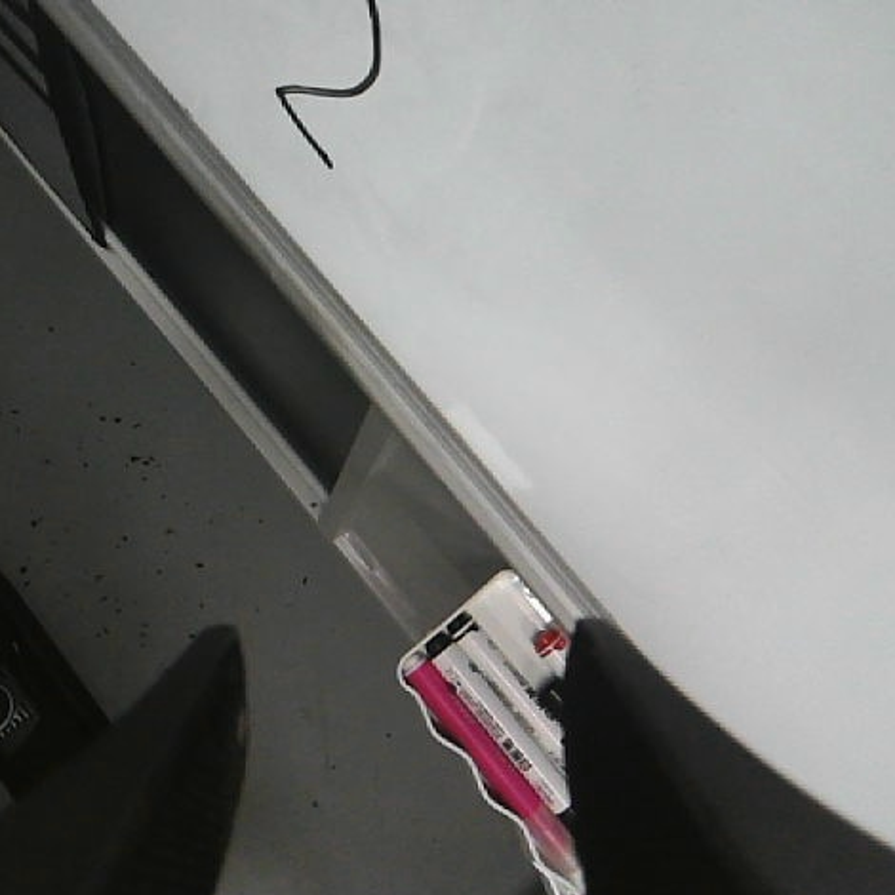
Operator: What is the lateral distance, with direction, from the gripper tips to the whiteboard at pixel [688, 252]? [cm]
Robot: right by 8.1
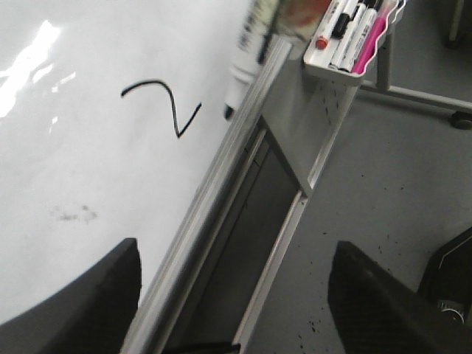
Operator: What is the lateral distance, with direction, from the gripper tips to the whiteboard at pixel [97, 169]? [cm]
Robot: left by 10.0
